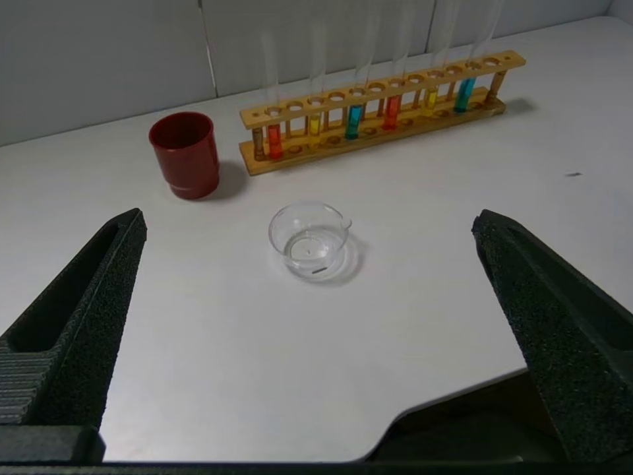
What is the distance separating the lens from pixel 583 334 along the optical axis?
83 mm

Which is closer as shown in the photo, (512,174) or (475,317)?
(475,317)

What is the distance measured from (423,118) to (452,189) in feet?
0.45

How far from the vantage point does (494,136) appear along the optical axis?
2.071 feet

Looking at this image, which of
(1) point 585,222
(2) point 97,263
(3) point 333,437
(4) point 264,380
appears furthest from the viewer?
(1) point 585,222

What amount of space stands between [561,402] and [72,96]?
0.74 metres

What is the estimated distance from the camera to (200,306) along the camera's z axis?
453mm

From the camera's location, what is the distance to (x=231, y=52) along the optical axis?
0.68m

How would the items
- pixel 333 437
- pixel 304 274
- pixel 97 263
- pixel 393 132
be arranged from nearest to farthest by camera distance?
pixel 97 263
pixel 333 437
pixel 304 274
pixel 393 132

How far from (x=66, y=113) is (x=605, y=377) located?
2.520 feet

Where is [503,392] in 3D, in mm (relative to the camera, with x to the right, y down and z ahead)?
(185, 155, 443)

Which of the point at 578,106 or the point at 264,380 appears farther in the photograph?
the point at 578,106

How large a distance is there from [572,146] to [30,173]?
778mm

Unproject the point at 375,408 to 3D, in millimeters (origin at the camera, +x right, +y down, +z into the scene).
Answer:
(52, 153, 387)

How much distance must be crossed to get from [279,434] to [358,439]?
0.07 m

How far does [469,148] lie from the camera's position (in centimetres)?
61.7

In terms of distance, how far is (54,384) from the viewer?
0.225 feet

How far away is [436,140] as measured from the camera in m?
0.63

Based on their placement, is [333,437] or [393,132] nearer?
[333,437]

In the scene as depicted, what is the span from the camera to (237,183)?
574 mm

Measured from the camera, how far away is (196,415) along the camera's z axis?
1.245 ft

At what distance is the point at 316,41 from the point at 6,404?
0.74 m

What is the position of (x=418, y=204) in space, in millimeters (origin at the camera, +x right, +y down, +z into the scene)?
(126, -42, 548)
